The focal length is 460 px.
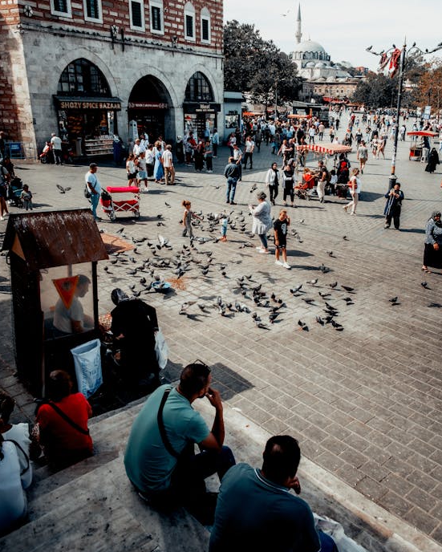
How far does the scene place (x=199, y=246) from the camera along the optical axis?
13081 mm

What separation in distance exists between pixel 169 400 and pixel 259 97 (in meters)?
67.0

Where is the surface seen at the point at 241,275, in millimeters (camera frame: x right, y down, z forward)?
(481, -10, 11075)

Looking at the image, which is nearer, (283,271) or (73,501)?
(73,501)

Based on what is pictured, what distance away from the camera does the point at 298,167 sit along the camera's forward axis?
1069 inches

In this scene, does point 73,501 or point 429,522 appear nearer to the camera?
point 73,501

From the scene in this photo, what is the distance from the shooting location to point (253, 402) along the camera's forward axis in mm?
6372

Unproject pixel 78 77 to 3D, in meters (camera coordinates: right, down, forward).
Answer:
(-8.13, -11.31, 26.28)

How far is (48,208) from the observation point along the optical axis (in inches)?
639

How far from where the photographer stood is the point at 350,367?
24.0 feet

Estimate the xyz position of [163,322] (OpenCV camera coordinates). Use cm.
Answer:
(-108, 86, 869)

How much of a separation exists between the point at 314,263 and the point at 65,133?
19.5 m

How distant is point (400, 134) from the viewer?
53208 millimetres

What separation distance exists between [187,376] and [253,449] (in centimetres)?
199

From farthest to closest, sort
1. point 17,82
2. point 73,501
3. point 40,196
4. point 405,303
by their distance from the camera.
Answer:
point 17,82 → point 40,196 → point 405,303 → point 73,501

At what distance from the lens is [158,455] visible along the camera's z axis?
3536 millimetres

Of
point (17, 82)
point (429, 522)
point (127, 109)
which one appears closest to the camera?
point (429, 522)

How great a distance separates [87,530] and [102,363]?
2994mm

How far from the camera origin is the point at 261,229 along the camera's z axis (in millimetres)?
12293

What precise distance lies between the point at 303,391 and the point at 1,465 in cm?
420

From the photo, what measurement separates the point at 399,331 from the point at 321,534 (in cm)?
587

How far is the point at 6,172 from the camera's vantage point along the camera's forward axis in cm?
1500
